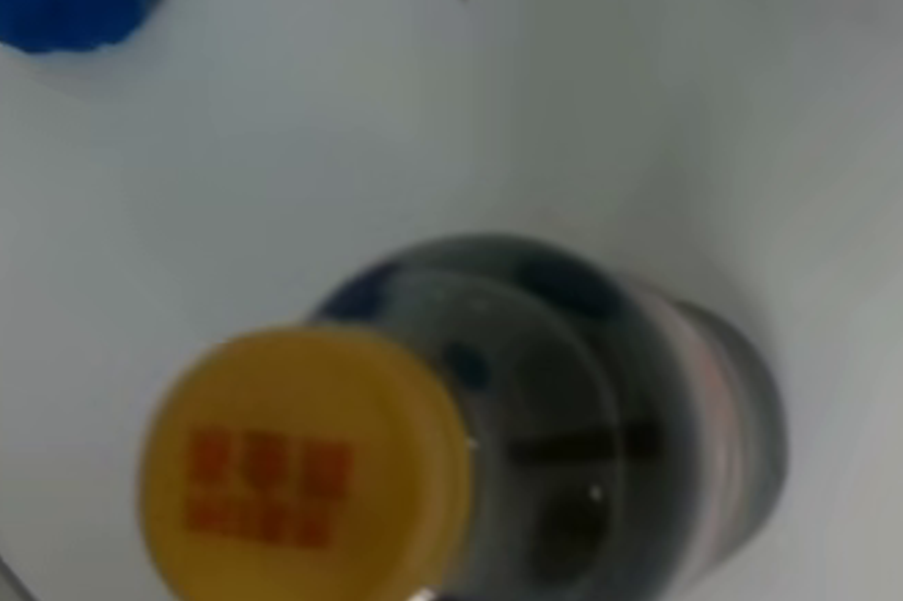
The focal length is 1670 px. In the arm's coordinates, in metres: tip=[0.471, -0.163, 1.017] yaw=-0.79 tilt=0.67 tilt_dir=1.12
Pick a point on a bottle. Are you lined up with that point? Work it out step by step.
Bottle: pixel (470, 495)
Going straight down, the gripper lands at: (631, 529)
Gap right in the image ≈ -0.013 m
Gap up in the image ≈ 0.004 m
Image right, in the arm's axes = (cos(yaw), sin(yaw)) = (cos(-0.79), sin(-0.79)) = (0.704, -0.710)
Image up, in the arm's axes = (-sin(yaw), cos(yaw)) = (0.710, 0.704)
Move = gap right × image right + gap up × image up = -0.013 × (0.704, -0.710) + 0.004 × (0.710, 0.704) = (-0.006, 0.012) m
Goal = tip + move = (0.471, -0.163) + (-0.006, 0.012) = (0.465, -0.151) m
Distance to move = √((-0.006)² + 0.012²) = 0.013 m
Lined up (within 0.02 m)? 0.013 < 0.02, so yes
